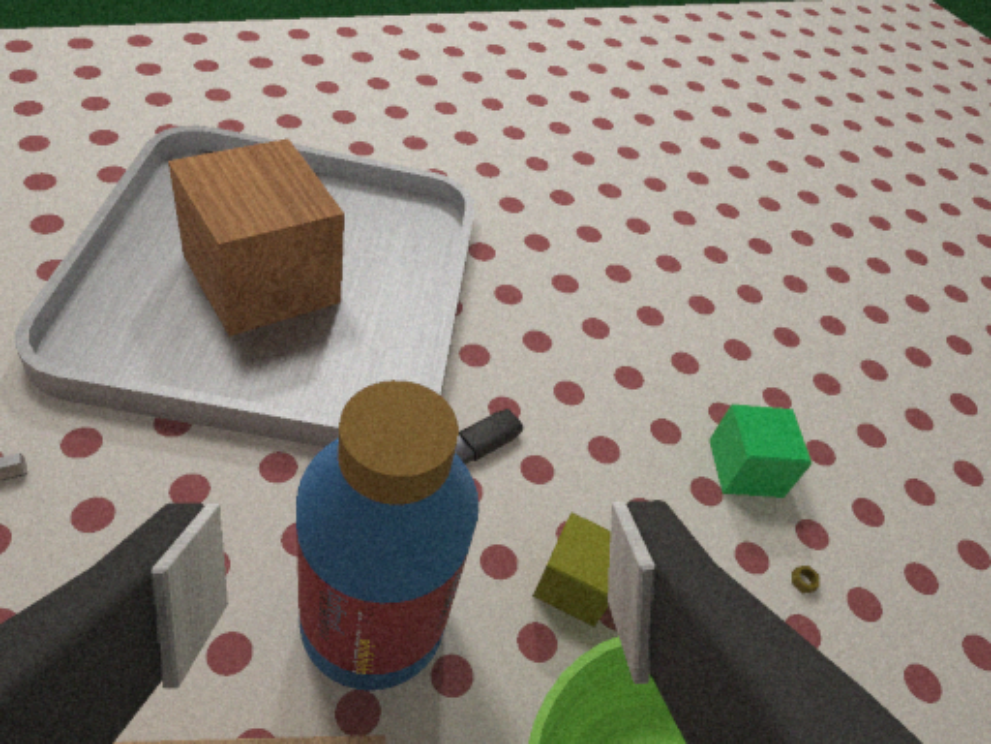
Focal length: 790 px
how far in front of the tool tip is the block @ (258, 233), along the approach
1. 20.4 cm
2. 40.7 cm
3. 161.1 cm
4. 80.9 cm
1
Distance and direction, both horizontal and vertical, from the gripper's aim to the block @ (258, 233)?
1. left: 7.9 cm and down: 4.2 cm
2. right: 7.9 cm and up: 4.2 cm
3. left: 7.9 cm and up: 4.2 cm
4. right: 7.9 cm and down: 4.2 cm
3
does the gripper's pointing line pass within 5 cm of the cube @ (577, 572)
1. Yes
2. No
2
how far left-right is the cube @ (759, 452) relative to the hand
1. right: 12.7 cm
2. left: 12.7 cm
1
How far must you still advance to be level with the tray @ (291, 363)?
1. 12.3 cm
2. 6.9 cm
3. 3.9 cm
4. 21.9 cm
4
